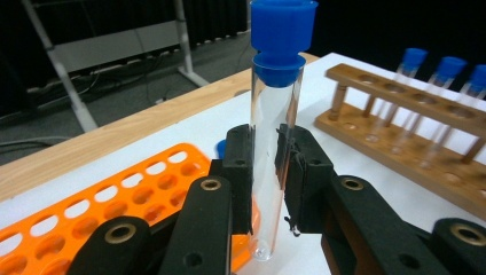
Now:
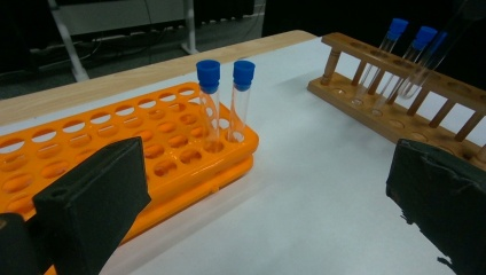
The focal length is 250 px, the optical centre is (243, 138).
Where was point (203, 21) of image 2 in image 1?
[198, 42]
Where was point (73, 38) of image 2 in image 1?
[71, 74]
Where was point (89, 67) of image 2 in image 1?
[89, 100]
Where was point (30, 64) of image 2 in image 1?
[29, 106]
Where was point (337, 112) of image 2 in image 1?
[351, 152]
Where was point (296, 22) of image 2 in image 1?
hidden
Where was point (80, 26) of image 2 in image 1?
[77, 62]
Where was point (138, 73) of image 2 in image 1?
[129, 123]
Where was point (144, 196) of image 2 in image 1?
on the gripper
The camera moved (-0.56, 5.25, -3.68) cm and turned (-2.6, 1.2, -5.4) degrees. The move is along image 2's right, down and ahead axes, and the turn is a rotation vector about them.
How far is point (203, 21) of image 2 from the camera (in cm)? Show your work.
Same point in image 1: (198, 42)
Lens distortion: small
With the camera's turn undone = (198, 42) rotated by (2.6, -1.2, 5.4) degrees = (202, 24)
Parallax in y = 24 - 21 = 3 px, too small to triangulate
Depth ~ 225.3 cm
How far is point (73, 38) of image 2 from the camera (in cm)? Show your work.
Same point in image 1: (71, 74)
Lens distortion: small
With the camera's turn undone = (71, 74) rotated by (2.6, -1.2, 5.4) degrees = (68, 44)
Parallax in y = 44 - 38 = 6 px, too small to triangulate
Depth ~ 174.5 cm
